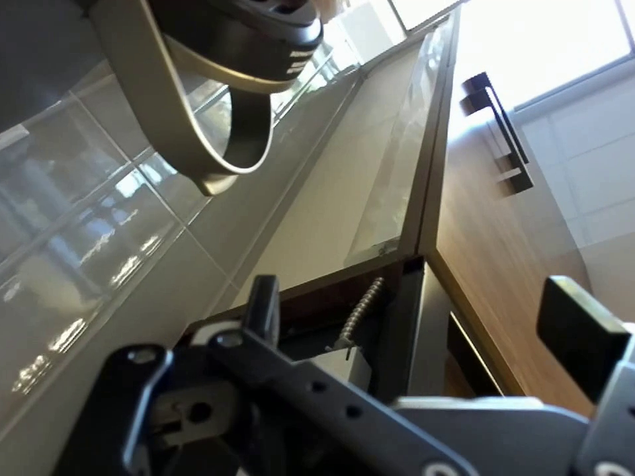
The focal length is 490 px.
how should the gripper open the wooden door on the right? grip the dark handle and pull gently
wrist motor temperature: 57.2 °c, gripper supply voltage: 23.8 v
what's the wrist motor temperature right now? 57.2 °c
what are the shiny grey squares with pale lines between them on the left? wall tiles
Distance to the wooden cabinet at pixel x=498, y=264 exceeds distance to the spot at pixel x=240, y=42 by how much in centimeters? Approximately 37.0 centimeters
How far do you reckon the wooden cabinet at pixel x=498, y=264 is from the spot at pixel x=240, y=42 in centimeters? Approximately 47.2 centimeters
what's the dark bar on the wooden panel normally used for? pulling the door open
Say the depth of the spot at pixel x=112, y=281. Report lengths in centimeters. Approximately 57.1 centimeters
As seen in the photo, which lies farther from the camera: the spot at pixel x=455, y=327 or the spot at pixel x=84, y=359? The spot at pixel x=84, y=359
